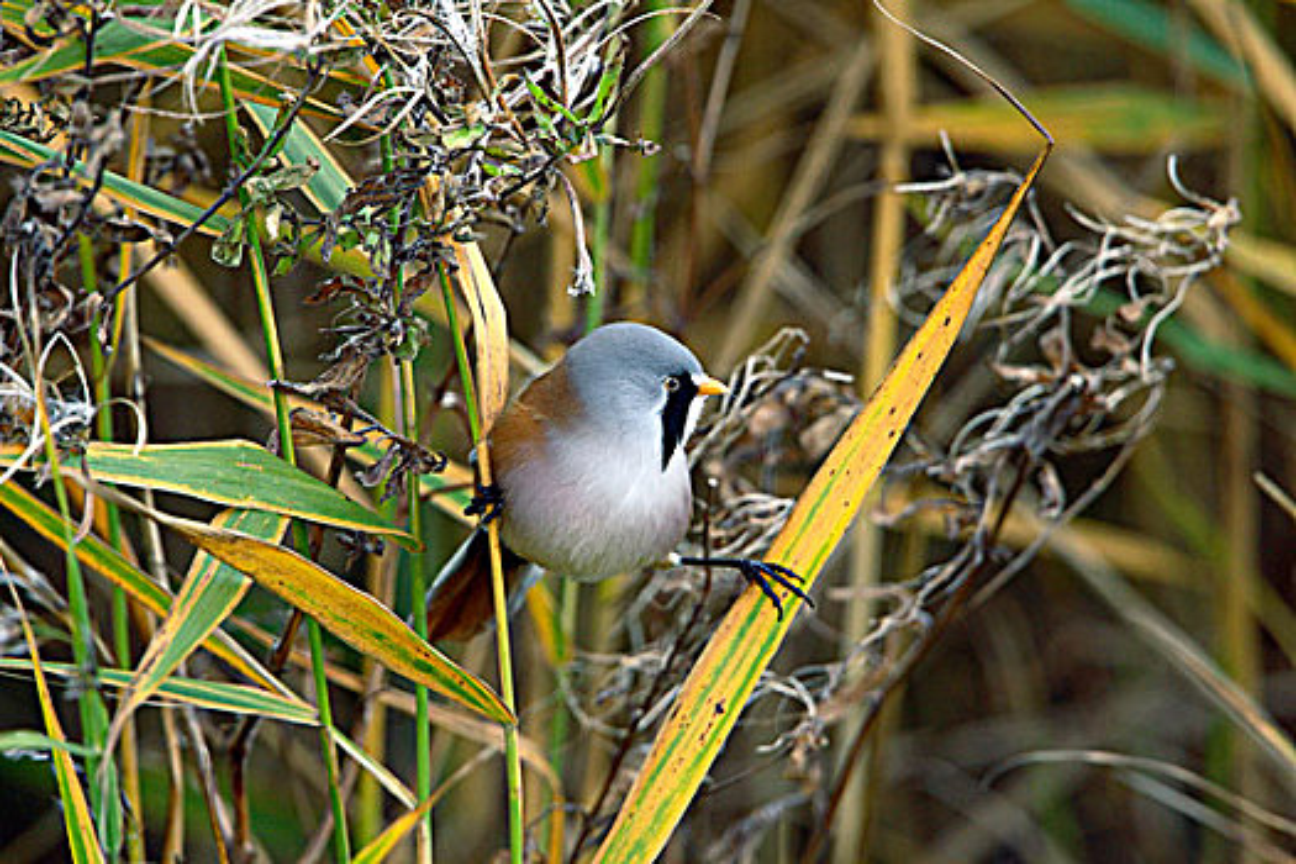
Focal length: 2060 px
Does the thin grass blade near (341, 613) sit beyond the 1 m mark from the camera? No.
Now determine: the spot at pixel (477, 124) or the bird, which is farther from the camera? The bird.
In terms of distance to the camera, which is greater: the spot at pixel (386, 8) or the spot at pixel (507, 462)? The spot at pixel (507, 462).
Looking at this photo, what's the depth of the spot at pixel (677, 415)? 0.553 m.
